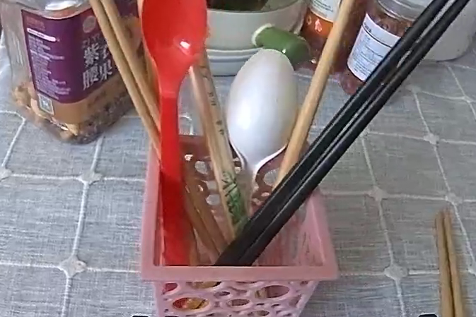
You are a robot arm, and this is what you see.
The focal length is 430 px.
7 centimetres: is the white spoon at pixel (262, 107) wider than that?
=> no
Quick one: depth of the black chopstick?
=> around 16.9 centimetres
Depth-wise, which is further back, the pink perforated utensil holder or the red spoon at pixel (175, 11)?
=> the pink perforated utensil holder
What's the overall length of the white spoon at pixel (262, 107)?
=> around 5.5 centimetres
